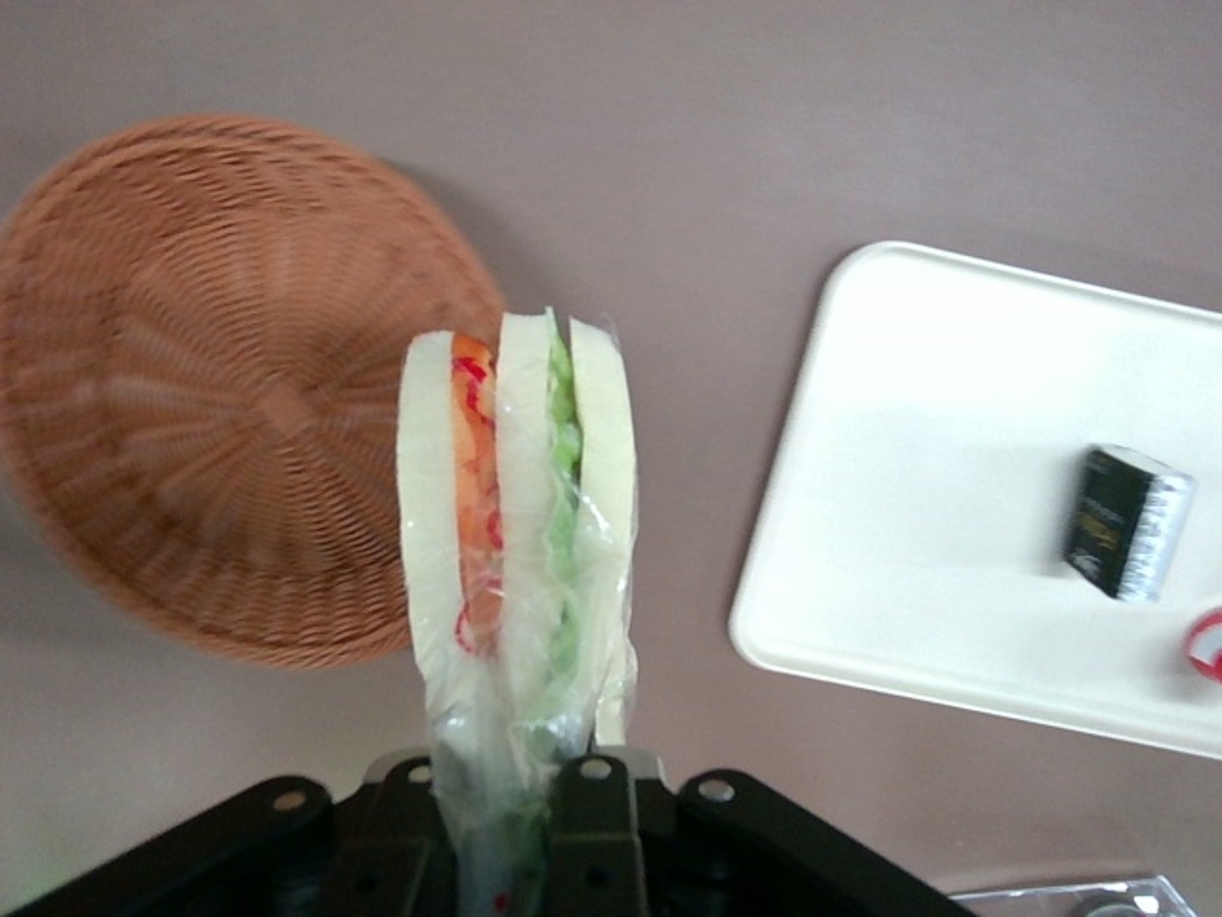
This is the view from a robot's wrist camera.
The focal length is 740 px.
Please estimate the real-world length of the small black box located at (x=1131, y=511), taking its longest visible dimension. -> 7.5 cm.
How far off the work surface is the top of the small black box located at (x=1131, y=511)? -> 5.9 cm.
